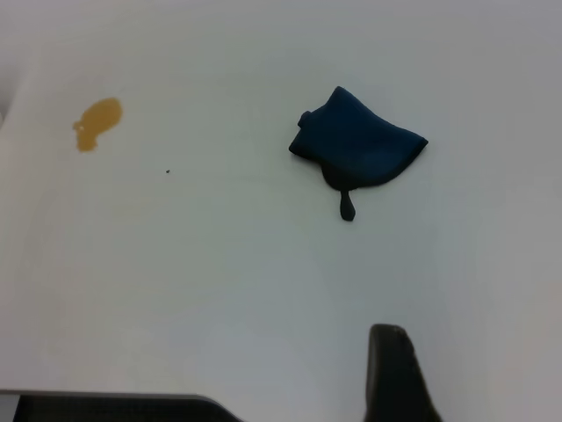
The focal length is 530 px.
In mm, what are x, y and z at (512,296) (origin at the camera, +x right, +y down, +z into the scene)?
(217, 75, 496)

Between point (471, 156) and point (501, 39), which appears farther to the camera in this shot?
point (501, 39)

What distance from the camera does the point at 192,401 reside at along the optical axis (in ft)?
1.530

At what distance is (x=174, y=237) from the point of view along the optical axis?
552mm

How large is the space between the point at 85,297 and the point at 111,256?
48 millimetres

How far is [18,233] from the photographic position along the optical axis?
56.9cm

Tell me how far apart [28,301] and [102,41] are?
37.1cm

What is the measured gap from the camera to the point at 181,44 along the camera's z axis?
27.87 inches

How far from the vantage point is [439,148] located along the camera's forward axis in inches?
23.25

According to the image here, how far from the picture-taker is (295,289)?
0.513 metres

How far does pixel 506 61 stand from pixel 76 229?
1.756 feet

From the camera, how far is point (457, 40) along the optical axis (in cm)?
67.7

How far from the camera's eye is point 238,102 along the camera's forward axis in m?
0.647

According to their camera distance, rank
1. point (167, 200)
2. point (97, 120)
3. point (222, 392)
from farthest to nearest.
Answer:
point (97, 120) → point (167, 200) → point (222, 392)

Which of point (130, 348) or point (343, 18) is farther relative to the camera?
point (343, 18)

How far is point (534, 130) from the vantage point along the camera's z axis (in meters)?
0.595

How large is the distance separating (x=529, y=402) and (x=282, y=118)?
1.257ft

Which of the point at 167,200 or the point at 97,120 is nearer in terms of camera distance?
the point at 167,200

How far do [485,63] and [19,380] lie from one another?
611 millimetres

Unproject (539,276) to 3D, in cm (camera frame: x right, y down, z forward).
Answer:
(24.6, 5.7, 50.4)

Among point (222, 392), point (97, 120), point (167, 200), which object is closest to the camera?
point (222, 392)

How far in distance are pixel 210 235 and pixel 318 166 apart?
14.1 centimetres

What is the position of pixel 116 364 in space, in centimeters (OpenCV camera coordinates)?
(-14.5, 13.5, 48.7)
